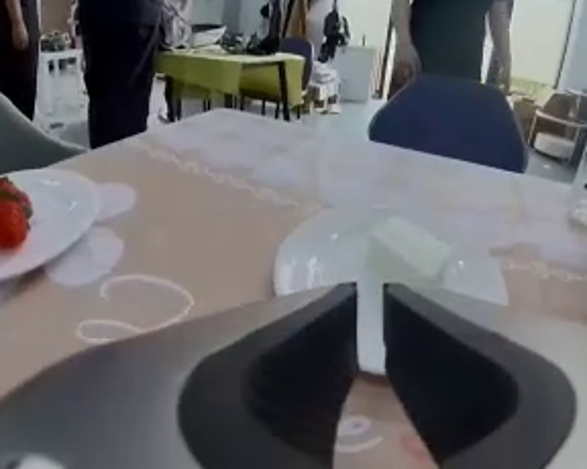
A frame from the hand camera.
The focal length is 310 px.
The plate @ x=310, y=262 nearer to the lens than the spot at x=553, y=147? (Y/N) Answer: Y
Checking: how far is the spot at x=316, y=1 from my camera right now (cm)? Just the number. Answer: 338.2
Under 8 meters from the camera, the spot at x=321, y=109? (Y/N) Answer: Y
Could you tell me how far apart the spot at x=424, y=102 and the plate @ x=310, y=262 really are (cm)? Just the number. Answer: 70.0
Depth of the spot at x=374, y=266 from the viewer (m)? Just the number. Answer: 0.213
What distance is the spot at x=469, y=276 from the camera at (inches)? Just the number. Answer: 7.8
